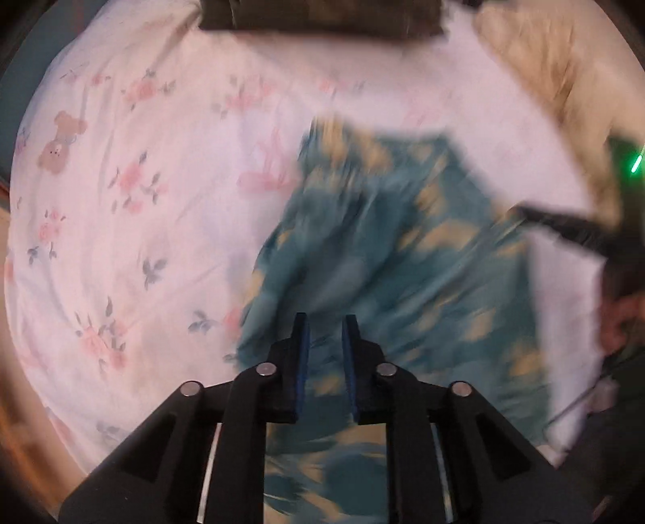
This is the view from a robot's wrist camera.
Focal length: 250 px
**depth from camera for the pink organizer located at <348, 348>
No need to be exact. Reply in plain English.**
I don't see any pink organizer in this image.

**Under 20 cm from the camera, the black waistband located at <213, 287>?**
I don't see the black waistband anywhere in the frame.

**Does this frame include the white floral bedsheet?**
Yep

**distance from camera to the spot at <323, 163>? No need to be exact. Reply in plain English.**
About 17 cm.

